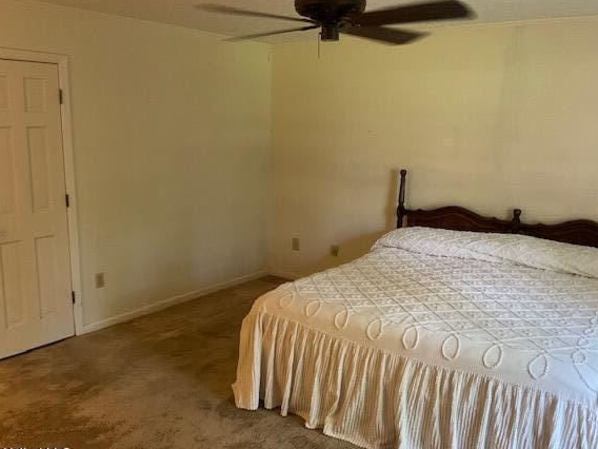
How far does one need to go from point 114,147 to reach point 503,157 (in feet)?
10.0

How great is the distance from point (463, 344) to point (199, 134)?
10.5 feet

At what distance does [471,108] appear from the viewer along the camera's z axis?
421cm

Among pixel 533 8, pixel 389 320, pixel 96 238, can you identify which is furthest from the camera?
pixel 96 238

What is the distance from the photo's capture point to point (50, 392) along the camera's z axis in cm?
318

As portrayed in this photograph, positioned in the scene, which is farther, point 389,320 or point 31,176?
point 31,176

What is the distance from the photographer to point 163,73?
14.4ft

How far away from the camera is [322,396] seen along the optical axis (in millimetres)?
2798

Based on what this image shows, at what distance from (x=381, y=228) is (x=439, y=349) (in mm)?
2448

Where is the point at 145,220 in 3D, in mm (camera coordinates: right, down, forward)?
(-1293, -31, 4451)

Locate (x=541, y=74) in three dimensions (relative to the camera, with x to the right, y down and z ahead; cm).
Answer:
(178, -110, 386)

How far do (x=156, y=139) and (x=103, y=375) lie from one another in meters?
1.97

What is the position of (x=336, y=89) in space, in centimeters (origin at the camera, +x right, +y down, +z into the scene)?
(35, -127, 492)

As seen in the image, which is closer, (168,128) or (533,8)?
(533,8)

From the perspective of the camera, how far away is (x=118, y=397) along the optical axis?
3.13 meters

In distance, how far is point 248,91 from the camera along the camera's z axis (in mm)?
5200

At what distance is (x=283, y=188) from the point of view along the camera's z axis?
5.49 meters

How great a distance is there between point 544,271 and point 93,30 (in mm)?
3633

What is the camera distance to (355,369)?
104 inches

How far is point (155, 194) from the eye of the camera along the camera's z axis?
4.49m

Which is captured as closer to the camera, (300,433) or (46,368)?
(300,433)

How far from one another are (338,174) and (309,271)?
1.06m

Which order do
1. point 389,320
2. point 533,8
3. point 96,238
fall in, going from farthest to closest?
point 96,238
point 533,8
point 389,320
